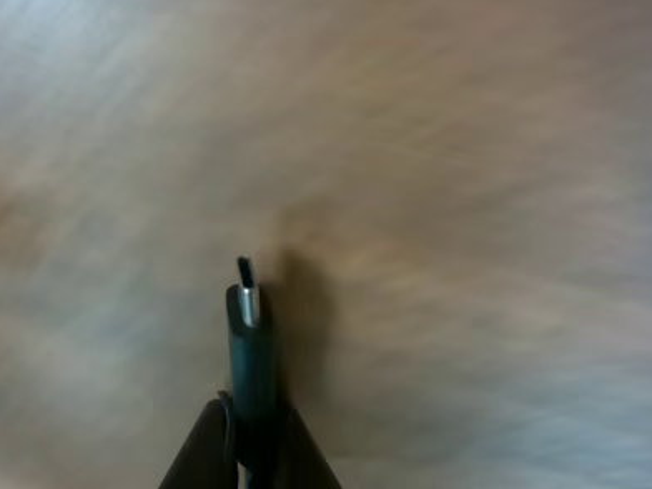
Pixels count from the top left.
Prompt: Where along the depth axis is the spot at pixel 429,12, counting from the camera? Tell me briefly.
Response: The camera is 7.0 cm from the spot at pixel 429,12.

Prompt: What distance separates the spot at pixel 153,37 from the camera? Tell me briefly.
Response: Somewhere near 7.3 cm.

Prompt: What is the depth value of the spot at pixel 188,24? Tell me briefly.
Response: 7.2 cm or so.

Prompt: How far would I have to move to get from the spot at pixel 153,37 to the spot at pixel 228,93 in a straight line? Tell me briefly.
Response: Around 1.3 cm.

